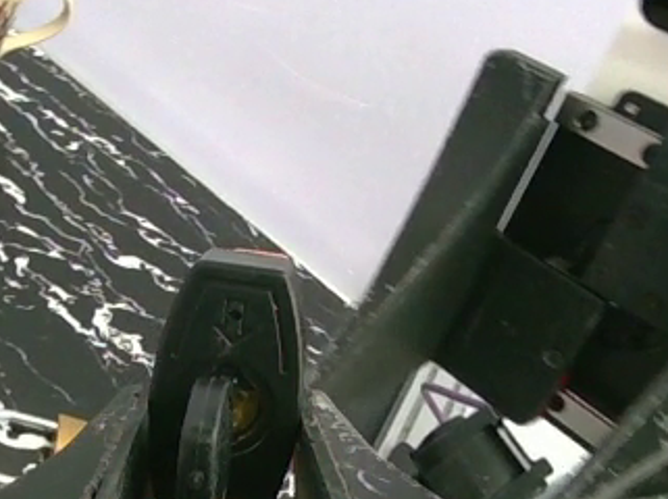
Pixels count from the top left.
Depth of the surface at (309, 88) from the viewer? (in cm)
85.3
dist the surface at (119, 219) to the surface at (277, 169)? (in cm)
21.9
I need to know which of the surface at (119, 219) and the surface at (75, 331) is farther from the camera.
surface at (119, 219)
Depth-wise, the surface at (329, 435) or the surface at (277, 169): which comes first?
surface at (329, 435)
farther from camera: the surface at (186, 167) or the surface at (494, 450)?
surface at (186, 167)
